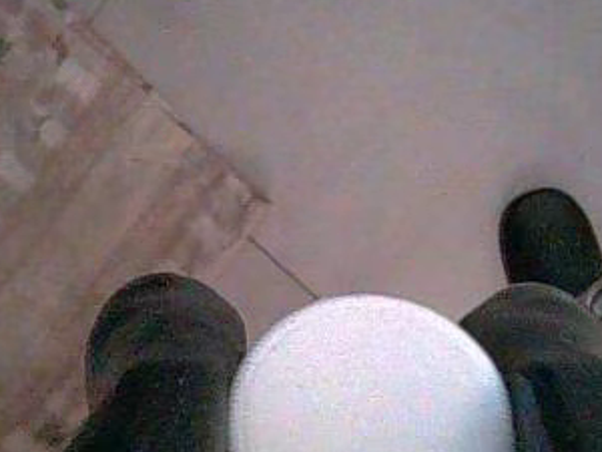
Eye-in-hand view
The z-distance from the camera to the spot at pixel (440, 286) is 25 inches.
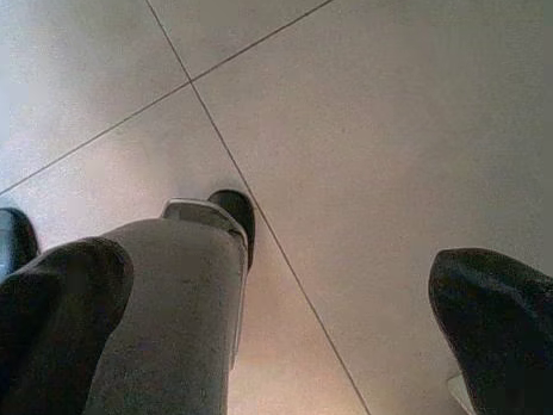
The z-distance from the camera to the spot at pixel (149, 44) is 23 inches.
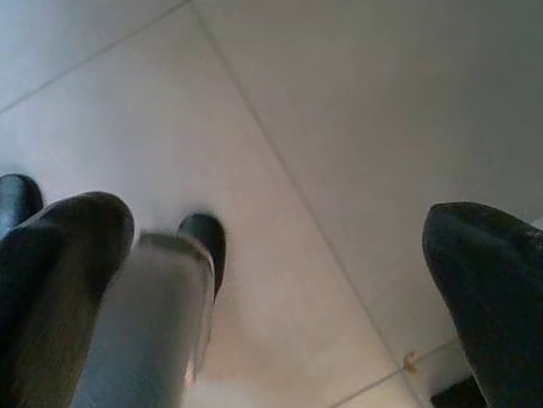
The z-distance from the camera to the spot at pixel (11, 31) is 24 inches.
